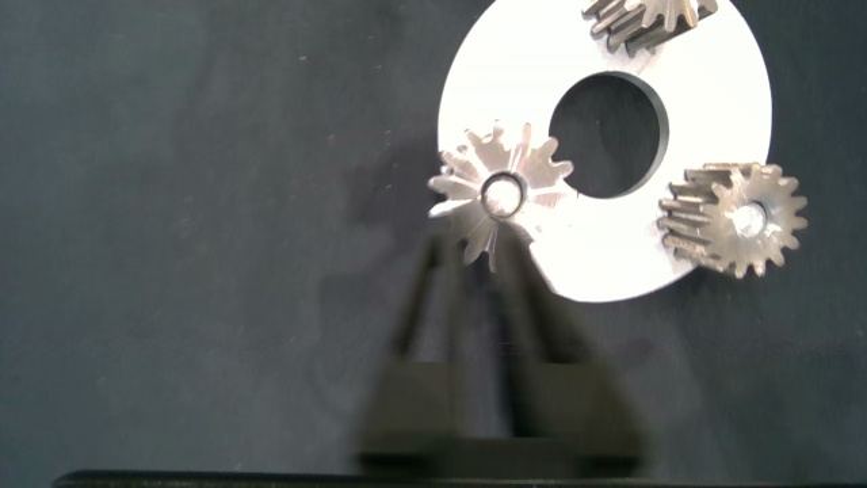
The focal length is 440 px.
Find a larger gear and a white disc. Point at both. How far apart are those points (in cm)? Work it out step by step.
Larger gear: at (733, 221), depth ≈ 16.0 cm
White disc: at (531, 53), depth ≈ 17.5 cm
Difference in the image plane ≈ 9.8 cm
Depth difference = 17.5 − 16.0 = 1.5 cm
Total distance = √(difference in the image plane² + depth difference²) = √(9.8² + 1.5²) = 9.9 cm
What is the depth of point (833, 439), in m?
0.221
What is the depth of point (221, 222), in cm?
18.2
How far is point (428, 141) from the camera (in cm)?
18.3
